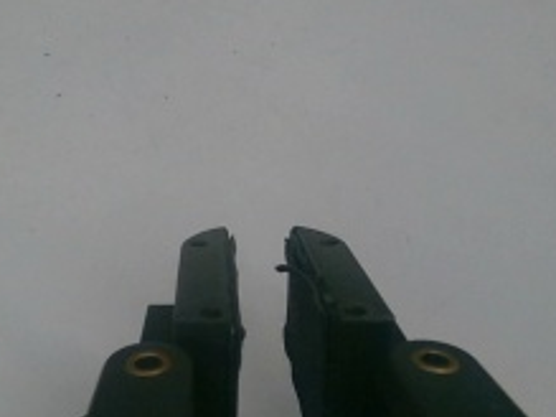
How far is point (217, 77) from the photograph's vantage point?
0.210 metres

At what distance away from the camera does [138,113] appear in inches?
7.47

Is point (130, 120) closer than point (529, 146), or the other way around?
point (130, 120)

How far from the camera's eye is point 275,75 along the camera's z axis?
0.217m

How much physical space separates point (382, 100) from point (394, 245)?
0.228 ft

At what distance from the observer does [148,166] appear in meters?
0.175

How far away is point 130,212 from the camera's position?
0.531 feet

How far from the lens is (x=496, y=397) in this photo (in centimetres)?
6.4

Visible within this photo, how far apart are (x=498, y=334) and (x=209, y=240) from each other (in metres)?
0.101

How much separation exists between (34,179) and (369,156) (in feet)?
0.366

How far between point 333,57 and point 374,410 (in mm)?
178

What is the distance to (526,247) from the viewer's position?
7.22 inches

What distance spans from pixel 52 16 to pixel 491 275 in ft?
0.621

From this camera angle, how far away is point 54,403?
12.2 cm

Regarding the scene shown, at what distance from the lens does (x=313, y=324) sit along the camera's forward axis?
3.20 inches

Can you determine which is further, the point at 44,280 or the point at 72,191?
the point at 72,191

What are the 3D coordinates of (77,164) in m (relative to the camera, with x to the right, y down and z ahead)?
(-0.064, -0.014, 0.170)

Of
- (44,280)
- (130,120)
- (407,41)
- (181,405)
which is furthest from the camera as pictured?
(407,41)

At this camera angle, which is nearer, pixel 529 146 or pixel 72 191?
pixel 72 191

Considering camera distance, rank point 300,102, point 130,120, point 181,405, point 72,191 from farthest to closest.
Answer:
point 300,102, point 130,120, point 72,191, point 181,405

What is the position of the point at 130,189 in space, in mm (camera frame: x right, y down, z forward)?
(-46, -6, 167)

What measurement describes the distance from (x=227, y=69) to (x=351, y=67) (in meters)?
0.051

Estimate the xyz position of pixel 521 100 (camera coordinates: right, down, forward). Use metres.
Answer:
(0.096, -0.042, 0.234)
